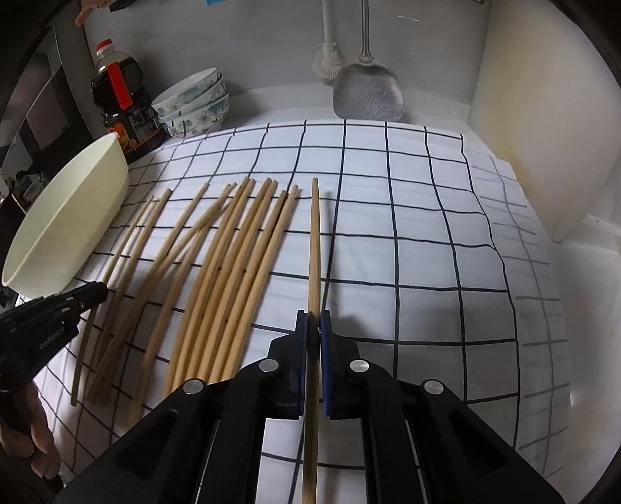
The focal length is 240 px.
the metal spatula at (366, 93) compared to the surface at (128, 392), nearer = surface at (128, 392)
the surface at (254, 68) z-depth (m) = 0.285
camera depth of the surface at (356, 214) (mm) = 189
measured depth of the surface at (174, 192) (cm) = 23.4
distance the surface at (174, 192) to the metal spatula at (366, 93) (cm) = 26.3
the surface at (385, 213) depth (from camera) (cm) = 18.8
